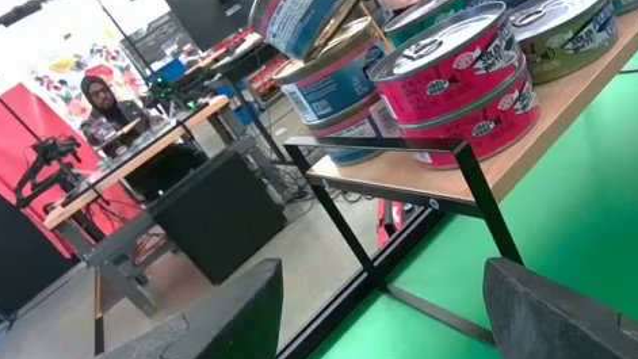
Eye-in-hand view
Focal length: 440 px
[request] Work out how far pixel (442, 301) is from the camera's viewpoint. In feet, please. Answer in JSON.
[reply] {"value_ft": 1.2}
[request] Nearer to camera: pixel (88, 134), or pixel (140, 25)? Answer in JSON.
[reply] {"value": "pixel (88, 134)"}
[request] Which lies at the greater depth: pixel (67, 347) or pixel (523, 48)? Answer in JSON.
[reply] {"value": "pixel (67, 347)"}
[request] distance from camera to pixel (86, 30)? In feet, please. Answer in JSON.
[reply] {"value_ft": 13.7}
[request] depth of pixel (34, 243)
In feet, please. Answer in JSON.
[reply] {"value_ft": 14.5}
